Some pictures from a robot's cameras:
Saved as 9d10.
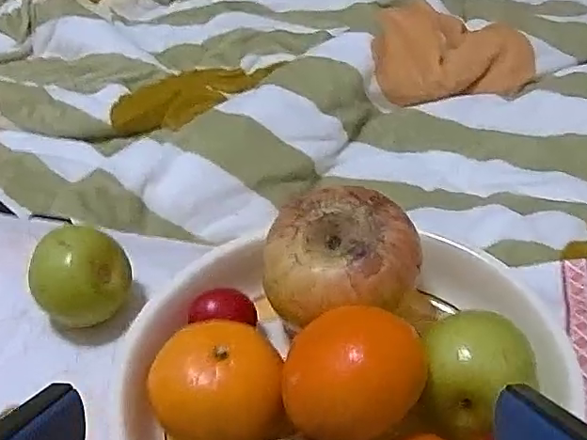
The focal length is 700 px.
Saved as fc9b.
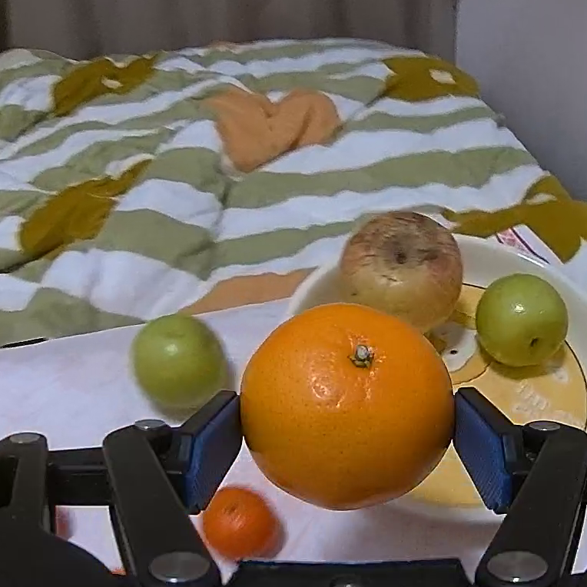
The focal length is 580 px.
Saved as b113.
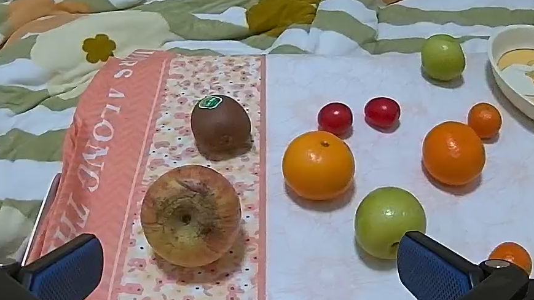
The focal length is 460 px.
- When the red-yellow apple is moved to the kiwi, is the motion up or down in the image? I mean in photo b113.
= up
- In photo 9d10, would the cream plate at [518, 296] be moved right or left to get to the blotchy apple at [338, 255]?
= left
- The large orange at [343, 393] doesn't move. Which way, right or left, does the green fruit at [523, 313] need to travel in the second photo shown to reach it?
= left
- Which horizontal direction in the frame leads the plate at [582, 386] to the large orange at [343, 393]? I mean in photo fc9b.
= left
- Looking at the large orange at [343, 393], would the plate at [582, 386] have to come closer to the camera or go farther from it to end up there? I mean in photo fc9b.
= closer
